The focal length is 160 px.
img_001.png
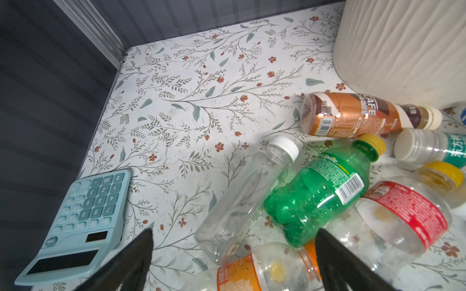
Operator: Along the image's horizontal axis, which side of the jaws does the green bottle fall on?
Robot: Right.
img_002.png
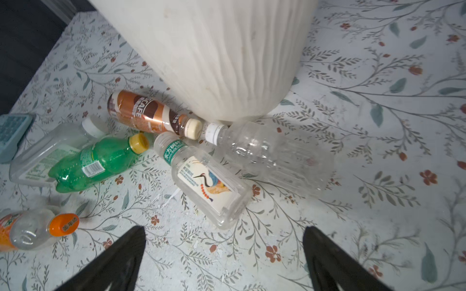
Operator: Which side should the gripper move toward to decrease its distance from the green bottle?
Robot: Left.
